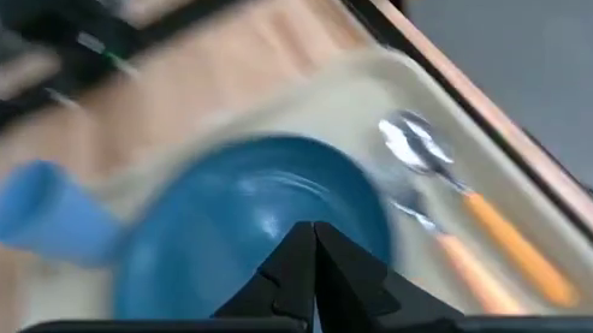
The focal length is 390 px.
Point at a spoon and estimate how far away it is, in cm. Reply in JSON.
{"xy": [407, 129], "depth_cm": 36.8}
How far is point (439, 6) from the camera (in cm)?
161.7
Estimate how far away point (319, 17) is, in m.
0.503
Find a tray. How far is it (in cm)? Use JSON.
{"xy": [332, 107], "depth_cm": 41.4}
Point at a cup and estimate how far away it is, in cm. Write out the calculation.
Position in the image: (46, 218)
Edge pixels: (42, 255), (68, 175)
Span in the image = sqrt((68 - 42)**2 + (255 - 175)**2) = 84 px
Actual span ~ 7.4 cm
Depth = focal length * actual span / span in the image = 390 * 7.4 / 84 = 34.4 cm
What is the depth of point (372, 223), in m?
0.314
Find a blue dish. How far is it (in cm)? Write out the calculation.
Position in the image: (270, 182)
Edge pixels: (121, 259), (370, 183)
Span in the image = sqrt((370 - 121)**2 + (259 - 183)**2) = 260 px
Actual span ~ 23.0 cm
Depth = focal length * actual span / span in the image = 390 * 23.0 / 260 = 34.5 cm
